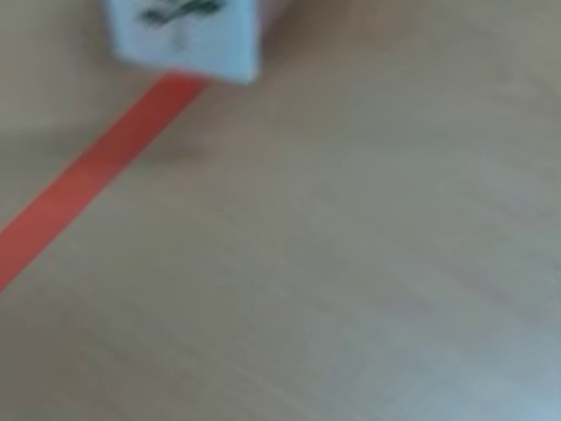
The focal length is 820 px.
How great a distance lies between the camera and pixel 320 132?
0.388m

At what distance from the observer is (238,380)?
31.6cm

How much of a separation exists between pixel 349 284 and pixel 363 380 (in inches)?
1.72

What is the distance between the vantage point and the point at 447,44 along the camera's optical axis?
1.390 feet

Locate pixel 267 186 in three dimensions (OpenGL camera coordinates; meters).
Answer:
(-0.005, 0.010, -0.370)

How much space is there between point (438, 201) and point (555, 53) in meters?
0.120

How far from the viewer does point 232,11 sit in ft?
1.076

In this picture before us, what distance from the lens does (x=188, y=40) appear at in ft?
1.125

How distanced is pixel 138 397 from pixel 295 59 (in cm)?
18.9

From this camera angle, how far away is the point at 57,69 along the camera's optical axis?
40.7cm

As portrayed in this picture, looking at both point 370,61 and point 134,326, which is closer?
point 134,326

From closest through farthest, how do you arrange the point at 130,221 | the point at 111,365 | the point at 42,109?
1. the point at 111,365
2. the point at 130,221
3. the point at 42,109

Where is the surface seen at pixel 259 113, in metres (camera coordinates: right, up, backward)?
(-0.009, 0.045, -0.394)

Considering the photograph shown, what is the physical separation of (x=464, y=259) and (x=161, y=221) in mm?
131

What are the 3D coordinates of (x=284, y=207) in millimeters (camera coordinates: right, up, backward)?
(2, 1, -363)

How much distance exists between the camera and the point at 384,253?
0.351 m

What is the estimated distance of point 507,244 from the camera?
0.354m

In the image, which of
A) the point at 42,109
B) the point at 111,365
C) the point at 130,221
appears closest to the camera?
the point at 111,365

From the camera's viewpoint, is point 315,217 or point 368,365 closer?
point 368,365

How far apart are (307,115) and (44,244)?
0.133m

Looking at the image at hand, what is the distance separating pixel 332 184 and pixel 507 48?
130mm

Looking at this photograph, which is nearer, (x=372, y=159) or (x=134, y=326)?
(x=134, y=326)

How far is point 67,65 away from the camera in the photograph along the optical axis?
409mm
